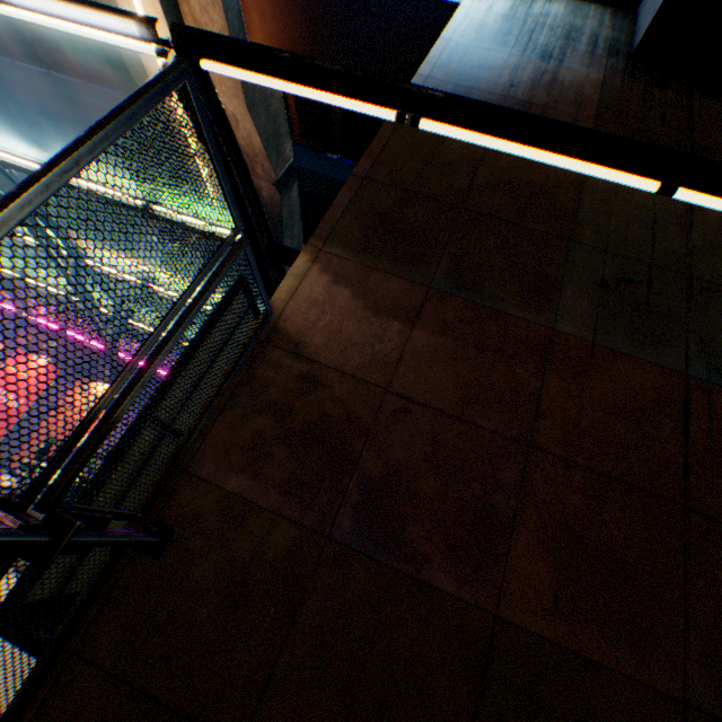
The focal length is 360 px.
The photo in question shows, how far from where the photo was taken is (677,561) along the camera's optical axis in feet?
10.5

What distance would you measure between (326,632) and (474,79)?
854 cm

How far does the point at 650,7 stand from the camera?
7051 millimetres

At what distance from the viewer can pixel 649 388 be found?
3.95m

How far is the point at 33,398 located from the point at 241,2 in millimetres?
17100

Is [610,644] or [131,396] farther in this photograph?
[610,644]

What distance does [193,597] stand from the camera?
299 centimetres

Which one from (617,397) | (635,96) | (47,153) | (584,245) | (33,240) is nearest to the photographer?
(617,397)

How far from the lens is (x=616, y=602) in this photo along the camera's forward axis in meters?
3.05

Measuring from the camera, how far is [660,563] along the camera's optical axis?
320cm

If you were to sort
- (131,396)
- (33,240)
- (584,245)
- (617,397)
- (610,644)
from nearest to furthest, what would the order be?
(131,396)
(610,644)
(617,397)
(584,245)
(33,240)

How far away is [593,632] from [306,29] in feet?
44.0

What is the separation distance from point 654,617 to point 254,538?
3.45 m

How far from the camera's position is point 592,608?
9.95 ft

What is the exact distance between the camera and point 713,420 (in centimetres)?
381

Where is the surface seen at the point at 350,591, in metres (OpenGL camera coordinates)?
(-0.09, -1.94, -3.04)

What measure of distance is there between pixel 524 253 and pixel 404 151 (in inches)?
98.9

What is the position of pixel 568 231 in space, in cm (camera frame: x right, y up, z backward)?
(284, 178, -496)

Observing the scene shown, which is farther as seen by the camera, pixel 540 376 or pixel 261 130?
pixel 261 130

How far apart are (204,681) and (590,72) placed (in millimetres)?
10461

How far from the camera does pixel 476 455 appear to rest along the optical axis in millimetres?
3574

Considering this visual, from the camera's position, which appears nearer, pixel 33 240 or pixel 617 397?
pixel 617 397

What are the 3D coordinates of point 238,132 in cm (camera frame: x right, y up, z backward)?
(-429, 801, -1266)
